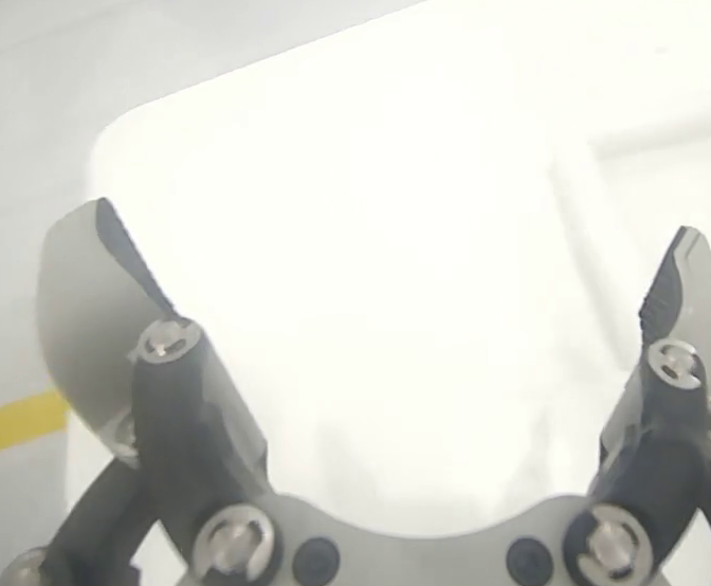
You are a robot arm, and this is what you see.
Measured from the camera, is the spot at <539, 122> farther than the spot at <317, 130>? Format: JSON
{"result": false}

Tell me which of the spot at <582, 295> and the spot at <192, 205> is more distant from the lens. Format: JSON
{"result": "spot at <192, 205>"}

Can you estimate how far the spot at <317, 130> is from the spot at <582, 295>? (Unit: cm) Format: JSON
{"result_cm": 26}

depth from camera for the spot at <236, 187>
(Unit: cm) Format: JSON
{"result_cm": 43}

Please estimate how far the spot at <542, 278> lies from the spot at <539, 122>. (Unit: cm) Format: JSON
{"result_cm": 14}

